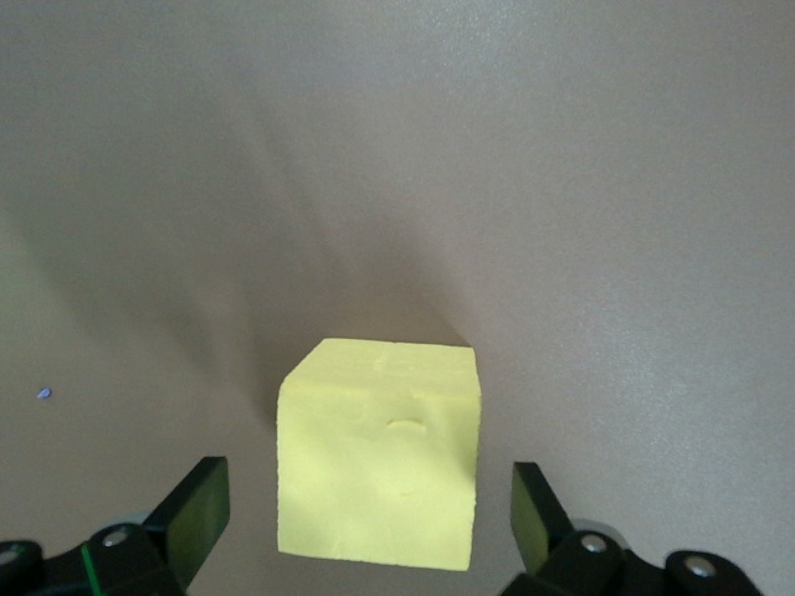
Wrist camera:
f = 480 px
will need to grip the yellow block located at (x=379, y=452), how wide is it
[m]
0.062 m
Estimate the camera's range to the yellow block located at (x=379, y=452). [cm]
14.8 cm
